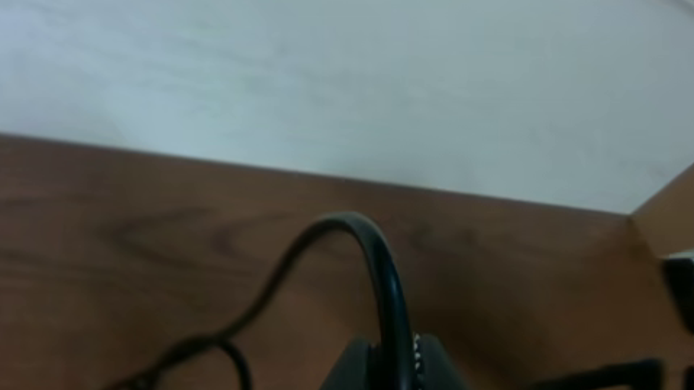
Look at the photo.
**the camera and pixel (x=487, y=135) less than 40 in apart?
a. No b. Yes**
b

**So is pixel (x=335, y=118) further from the camera than 10 in, would you say?
a. No b. Yes**
b

**What's farther from the viewpoint: pixel (x=167, y=152) or pixel (x=89, y=212)?
a. pixel (x=167, y=152) b. pixel (x=89, y=212)**
a

**So how far away from us is pixel (x=247, y=187) in this picture?
a. 33.2 in b. 8.7 in c. 21.2 in d. 13.6 in**
c

**Give me the direct distance from pixel (x=167, y=152) to pixel (x=487, y=135).
a. 7.8 in b. 15.2 in c. 3.9 in d. 2.0 in**
b

**how far away is pixel (x=26, y=260) from the camera in this shot
a. 8.9 in b. 15.7 in**
b

**What's the depth of pixel (x=132, y=0) in this frame?
a. 15.3 in b. 29.8 in**
a

**Give the 3D distance separating pixel (x=247, y=187) and pixel (x=132, y=0).
a. 21.5 in b. 8.6 in c. 13.6 in**
b

